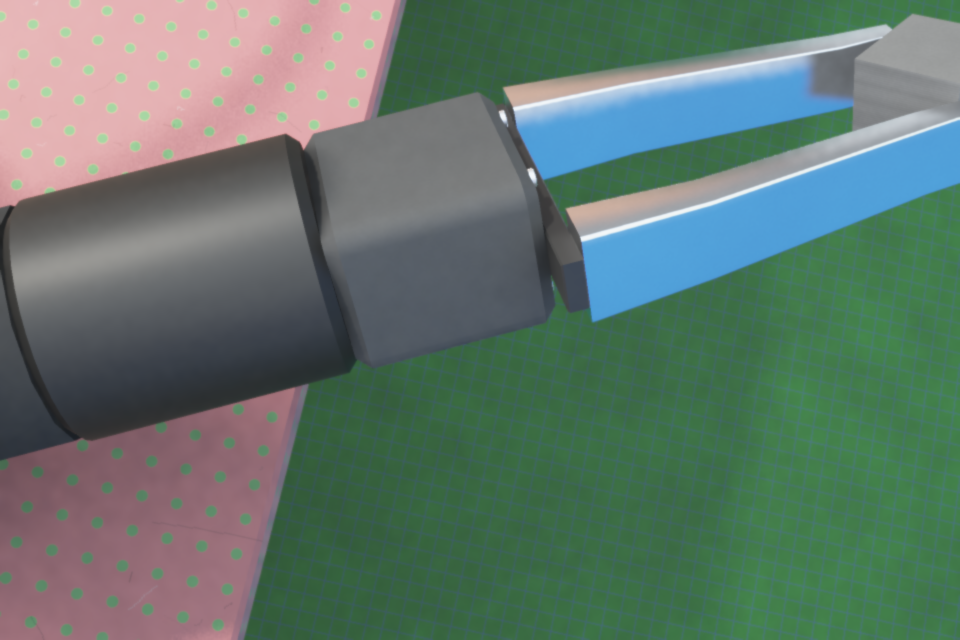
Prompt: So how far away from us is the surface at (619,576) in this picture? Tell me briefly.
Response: Close to 40.3 inches.

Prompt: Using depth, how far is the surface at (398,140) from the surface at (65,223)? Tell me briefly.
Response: Best guess: 3.5 inches.

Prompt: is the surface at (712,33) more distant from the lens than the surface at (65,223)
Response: Yes.

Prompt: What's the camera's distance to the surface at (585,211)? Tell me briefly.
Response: Roughly 11.7 inches from the viewpoint.

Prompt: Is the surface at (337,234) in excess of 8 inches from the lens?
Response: Yes.

